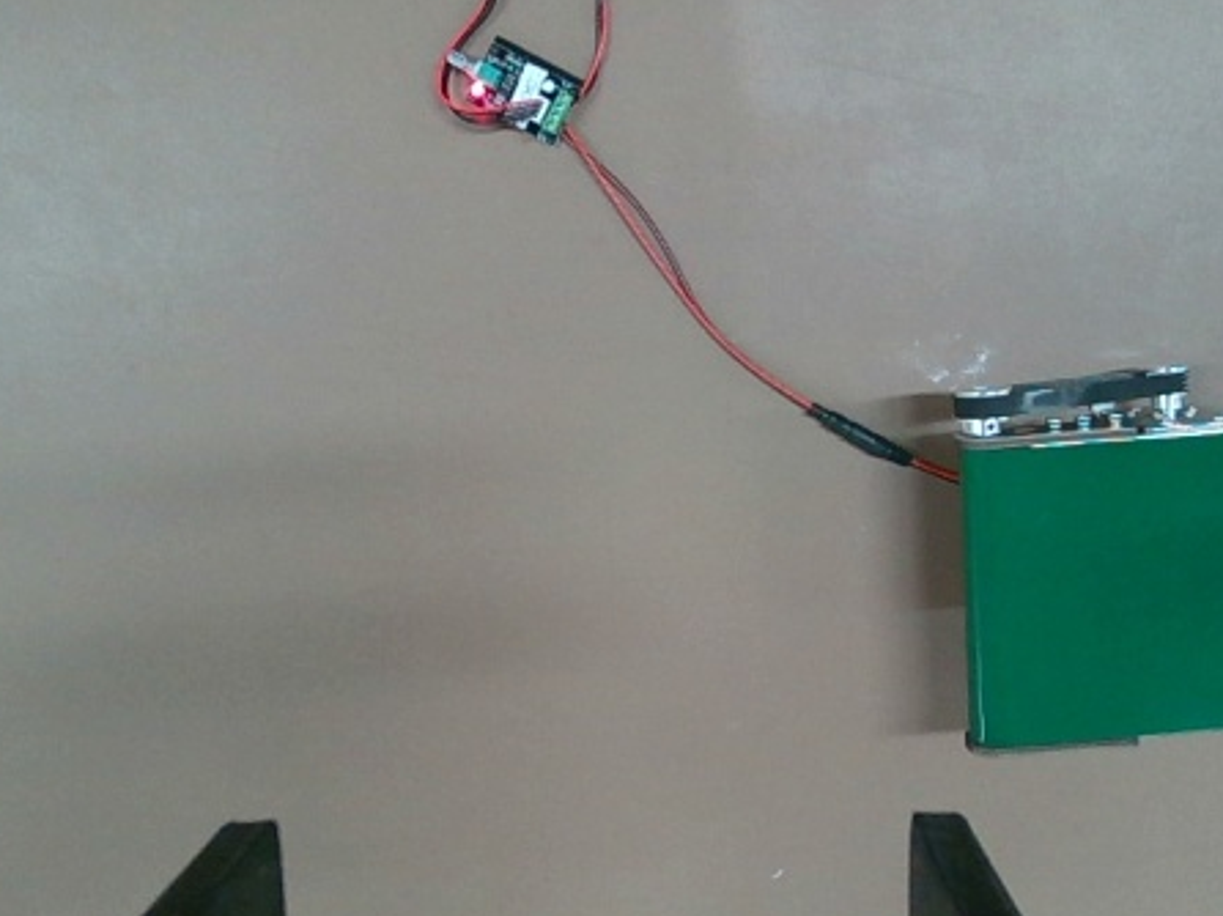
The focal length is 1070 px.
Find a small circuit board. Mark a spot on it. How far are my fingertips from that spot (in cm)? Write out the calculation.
Where the fingertips would meet: pixel (602, 841), depth ≈ 16.4 cm
Small circuit board: pixel (516, 78), depth ≈ 52.1 cm
Forward = object depth - fingertip depth = 52.1 - 16.4 = 35.7 cm
Right of the fingertips ≈ -6.5 cm
Down from the fingertips ≈ -24.0 cm
Straight-line distance = √(forward² + right² + down²) = √(35.7² + (-6.5)² + (-24.0)²) = 43.5 cm
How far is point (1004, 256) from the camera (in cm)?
54.6
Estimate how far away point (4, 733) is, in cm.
58.9
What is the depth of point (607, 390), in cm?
55.8
